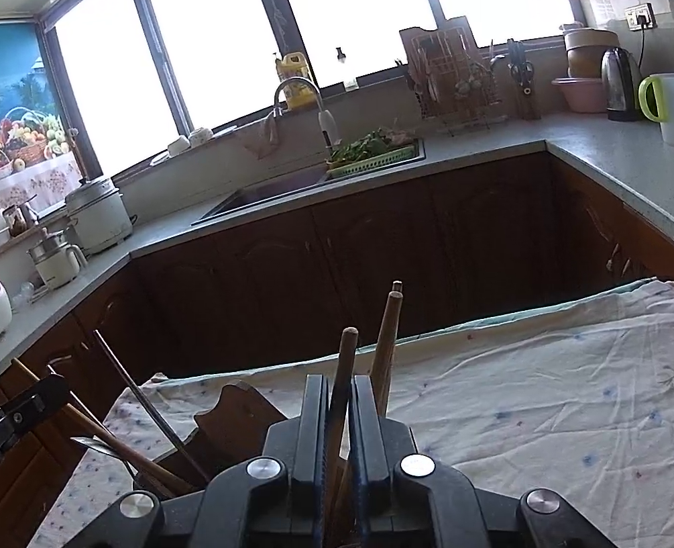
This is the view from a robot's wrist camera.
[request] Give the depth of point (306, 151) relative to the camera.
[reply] 1.645 m
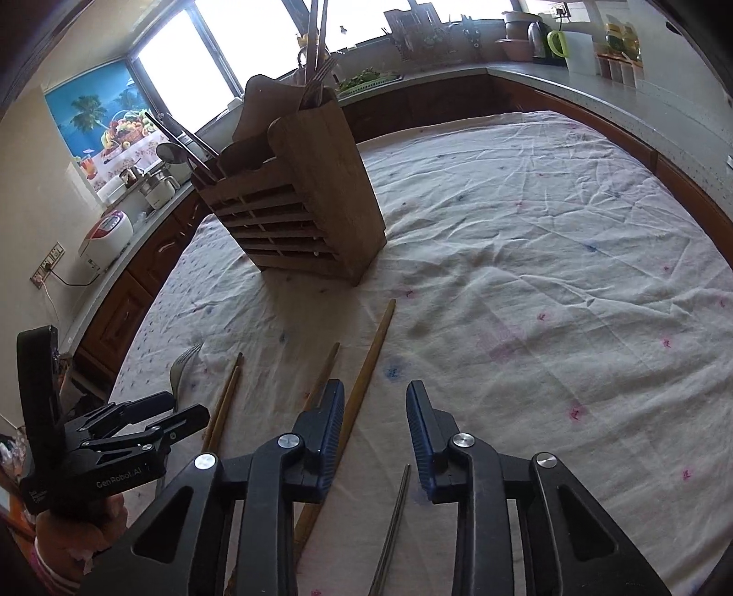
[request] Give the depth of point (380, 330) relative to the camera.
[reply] 0.184 m
